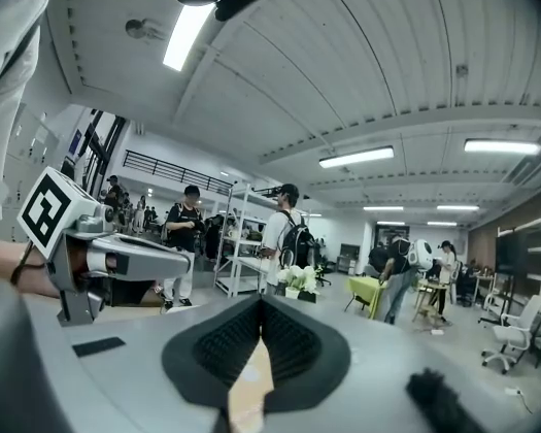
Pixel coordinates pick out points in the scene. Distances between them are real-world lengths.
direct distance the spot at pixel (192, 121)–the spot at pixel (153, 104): 0.69 metres
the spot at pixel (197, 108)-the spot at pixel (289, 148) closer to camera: the spot at pixel (197, 108)
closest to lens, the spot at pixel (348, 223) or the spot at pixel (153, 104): the spot at pixel (153, 104)
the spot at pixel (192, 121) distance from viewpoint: 2.21 metres
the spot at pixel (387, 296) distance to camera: 1.72 metres
